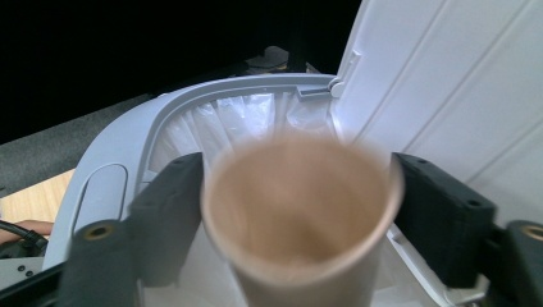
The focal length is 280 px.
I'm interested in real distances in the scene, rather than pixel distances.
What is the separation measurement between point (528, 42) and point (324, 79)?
119 millimetres

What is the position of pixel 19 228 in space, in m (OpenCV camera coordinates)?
(-0.228, 0.068, 0.251)

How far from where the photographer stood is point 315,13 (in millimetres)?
1323

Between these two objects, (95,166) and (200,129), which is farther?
(200,129)

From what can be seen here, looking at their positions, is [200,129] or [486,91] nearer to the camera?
[486,91]

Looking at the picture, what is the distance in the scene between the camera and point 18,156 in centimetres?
132.6

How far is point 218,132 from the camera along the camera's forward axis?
0.666 feet

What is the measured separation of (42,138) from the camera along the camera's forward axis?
1.406 m

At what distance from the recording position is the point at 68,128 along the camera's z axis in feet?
4.803

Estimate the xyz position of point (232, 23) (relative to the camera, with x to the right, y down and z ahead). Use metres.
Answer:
(-0.210, -0.705, 1.508)

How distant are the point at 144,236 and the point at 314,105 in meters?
0.159

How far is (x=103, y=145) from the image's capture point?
152mm

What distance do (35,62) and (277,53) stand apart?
1.227 metres

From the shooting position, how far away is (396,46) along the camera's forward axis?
15.0 cm

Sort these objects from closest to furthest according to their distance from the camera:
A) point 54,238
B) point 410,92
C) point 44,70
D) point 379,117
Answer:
point 54,238
point 410,92
point 379,117
point 44,70

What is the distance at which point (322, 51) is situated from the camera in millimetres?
1379

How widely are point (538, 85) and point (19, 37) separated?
1.438m

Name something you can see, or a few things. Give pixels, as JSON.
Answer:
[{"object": "blurred paper cup", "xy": [299, 216]}]
